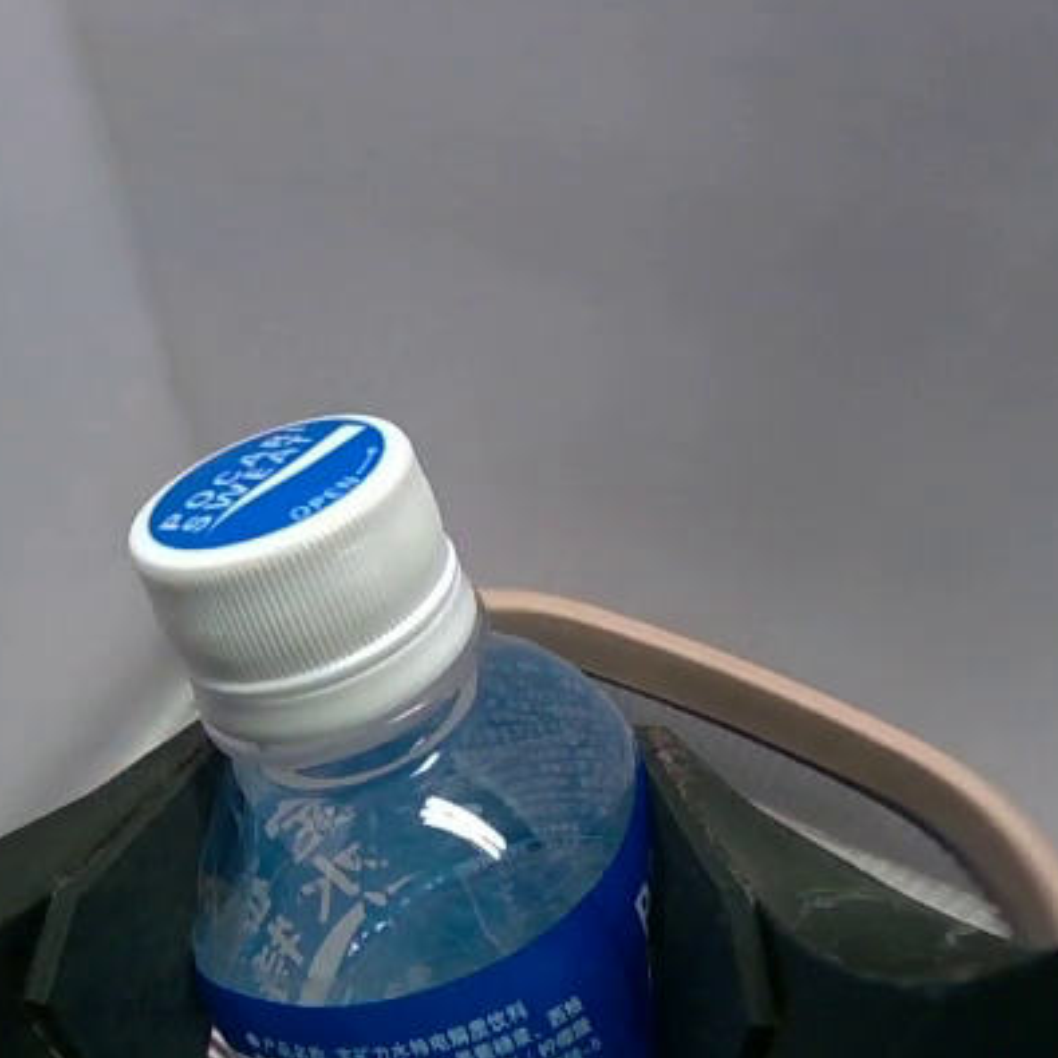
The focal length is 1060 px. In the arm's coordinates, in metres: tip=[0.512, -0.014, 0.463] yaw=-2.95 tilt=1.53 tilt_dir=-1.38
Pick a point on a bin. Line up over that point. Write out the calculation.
Bin: at (764, 697)
Spot straight below the gripper: (437, 741)
Gap right in the picture ≈ 0.100 m
Gap up in the picture ≈ 0.101 m
Picture right, in the arm's axes = (cos(yaw), sin(yaw)) = (cos(-2.95), sin(-2.95)) = (-0.982, -0.190)
Picture up, in the arm's axes = (-sin(yaw), cos(yaw)) = (0.190, -0.982)
Move = gap right × picture right + gap up × picture up = 0.100 × (-0.982, -0.190) + 0.101 × (0.190, -0.982) = (-0.079, -0.118) m
New position = tip + move = (0.512, -0.014) + (-0.079, -0.118) = (0.433, -0.132) m
Distance to move = √((-0.079)² + (-0.118)²) = 0.142 m
Lined up before the move (within 0.02 m)? 0.142 ≥ 0.02, so no
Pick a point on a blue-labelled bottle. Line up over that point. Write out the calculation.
Blue-labelled bottle: at (416, 989)
Spot straight below the gripper: (437, 741)
Gap right in the picture ≈ -0.001 m
Gap up in the picture ≈ -0.044 m
Picture right, in the arm's axes = (cos(yaw), sin(yaw)) = (cos(-2.95), sin(-2.95)) = (-0.982, -0.190)
Picture up, in the arm's axes = (-sin(yaw), cos(yaw)) = (0.190, -0.982)
Move = gap right × picture right + gap up × picture up = -0.001 × (-0.982, -0.190) + (-0.044) × (0.190, -0.982) = (-0.007, 0.043) m
New position = tip + move = (0.512, -0.014) + (-0.007, 0.043) = (0.505, 0.029) m
Distance to move = √((-0.007)² + 0.043²) = 0.044 m
Lined up before the move (within 0.02 m)? 0.044 ≥ 0.02, so no
